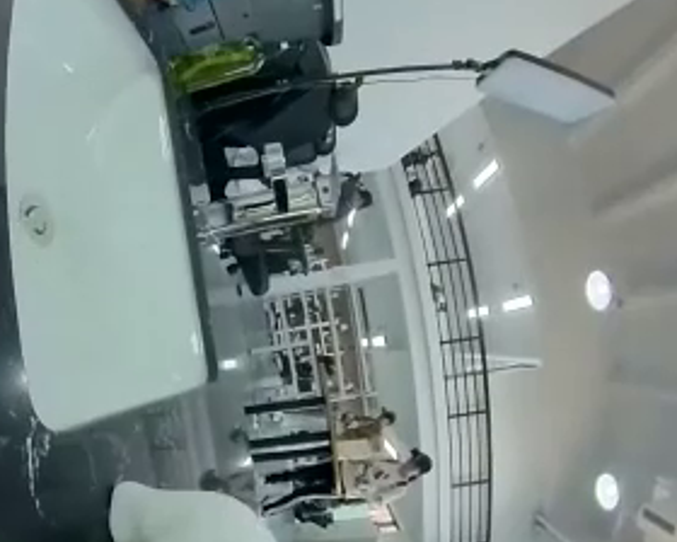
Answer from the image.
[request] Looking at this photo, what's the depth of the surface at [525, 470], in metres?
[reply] roughly 6.434 metres
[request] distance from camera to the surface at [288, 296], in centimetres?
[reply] roughly 650.5 centimetres
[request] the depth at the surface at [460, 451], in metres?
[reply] roughly 6.367 metres
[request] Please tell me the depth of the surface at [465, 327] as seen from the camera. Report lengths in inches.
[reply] roughly 274.7 inches
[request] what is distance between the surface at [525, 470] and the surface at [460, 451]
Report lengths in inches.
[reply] roughly 57.6 inches
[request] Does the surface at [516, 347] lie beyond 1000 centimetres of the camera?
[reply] no
